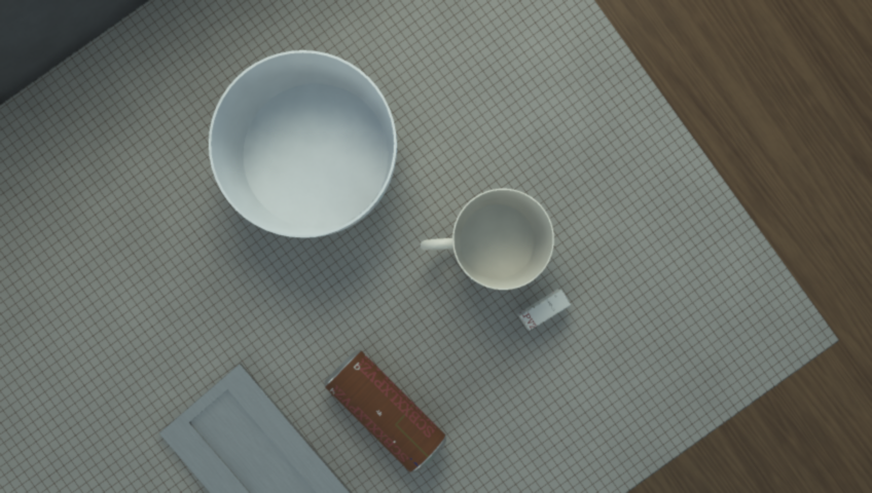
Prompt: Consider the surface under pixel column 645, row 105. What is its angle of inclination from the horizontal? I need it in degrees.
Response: 0°

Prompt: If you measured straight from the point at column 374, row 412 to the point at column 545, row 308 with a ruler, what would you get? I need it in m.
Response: 0.205 metres

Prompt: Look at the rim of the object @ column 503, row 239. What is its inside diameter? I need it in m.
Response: 0.096 metres

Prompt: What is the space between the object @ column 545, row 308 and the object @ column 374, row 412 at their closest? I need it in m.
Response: 0.138 metres

